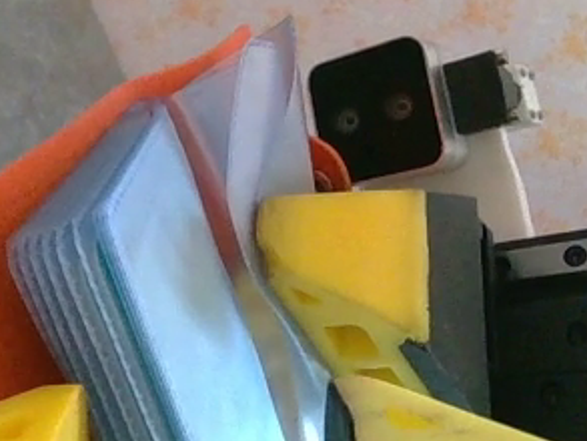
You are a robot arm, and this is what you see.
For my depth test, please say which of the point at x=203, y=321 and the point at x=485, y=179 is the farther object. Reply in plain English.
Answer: From the camera's viewpoint, the farther of the point at x=203, y=321 and the point at x=485, y=179 is the point at x=485, y=179.
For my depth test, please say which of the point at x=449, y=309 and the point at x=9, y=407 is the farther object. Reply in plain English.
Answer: From the camera's viewpoint, the farther of the point at x=449, y=309 and the point at x=9, y=407 is the point at x=449, y=309.
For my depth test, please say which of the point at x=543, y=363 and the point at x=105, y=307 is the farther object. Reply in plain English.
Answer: From the camera's viewpoint, the farther of the point at x=543, y=363 and the point at x=105, y=307 is the point at x=543, y=363.
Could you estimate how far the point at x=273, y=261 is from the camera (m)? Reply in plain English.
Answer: The camera sees the point at x=273, y=261 at a depth of 0.158 m.
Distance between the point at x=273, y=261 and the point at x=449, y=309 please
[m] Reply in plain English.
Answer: The distance from the point at x=273, y=261 to the point at x=449, y=309 is 0.041 m.
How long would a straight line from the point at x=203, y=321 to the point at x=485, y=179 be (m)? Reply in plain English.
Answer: distance from the point at x=203, y=321 to the point at x=485, y=179 is roughly 0.143 m
